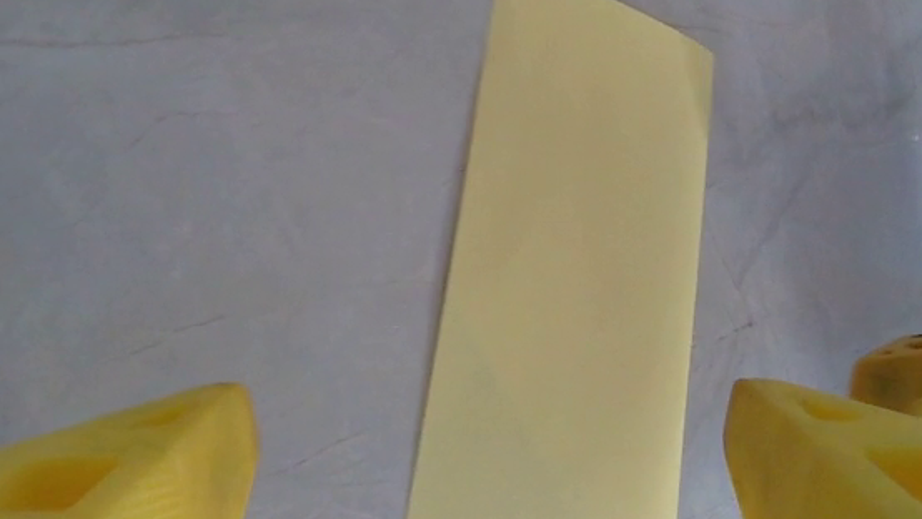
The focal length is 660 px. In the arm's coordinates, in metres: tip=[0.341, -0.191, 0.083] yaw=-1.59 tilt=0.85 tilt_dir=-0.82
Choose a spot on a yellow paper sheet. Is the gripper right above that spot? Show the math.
Yellow paper sheet: at (550, 466)
Going straight down, the gripper lands at: (304, 356)
Gap right in the picture ≈ 0.074 m
Gap up in the picture ≈ -0.040 m
Picture right, in the arm's axes = (cos(yaw), sin(yaw)) = (cos(-1.59), sin(-1.59)) = (-0.019, -1.000)
Picture up, in the arm's axes = (-sin(yaw), cos(yaw)) = (1.000, -0.019)
Move = gap right × picture right + gap up × picture up = 0.074 × (-0.019, -1.000) + (-0.040) × (1.000, -0.019) = (-0.041, -0.073) m
Target = tip + move = (0.341, -0.191) + (-0.041, -0.073) = (0.300, -0.264) m
Length of the move = √((-0.041)² + (-0.073)²) = 0.084 m
Lined up (within 0.02 m)? 0.084 ≥ 0.02, so no
